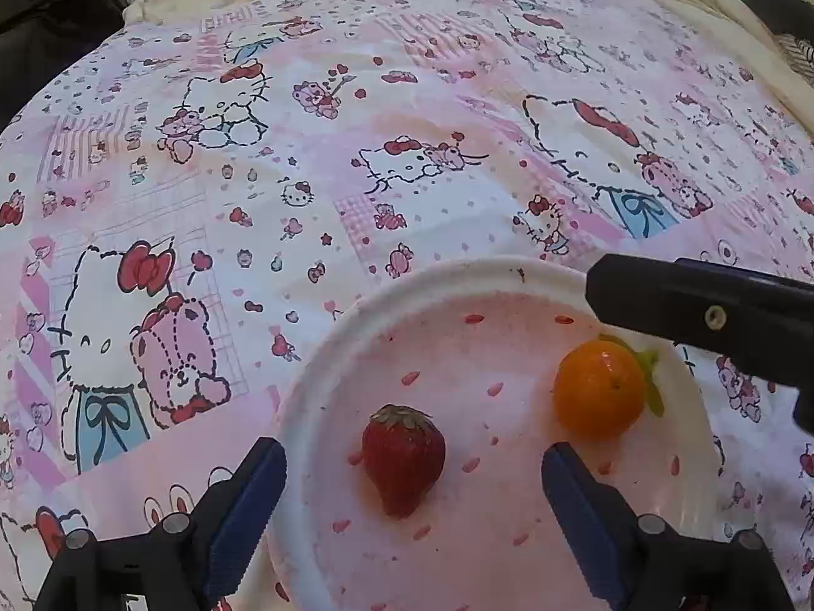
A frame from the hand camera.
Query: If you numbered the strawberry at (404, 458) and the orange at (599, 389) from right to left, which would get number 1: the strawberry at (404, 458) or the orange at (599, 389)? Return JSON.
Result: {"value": "the orange"}
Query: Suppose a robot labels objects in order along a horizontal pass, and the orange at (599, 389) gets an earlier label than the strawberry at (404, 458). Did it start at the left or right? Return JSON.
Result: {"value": "right"}
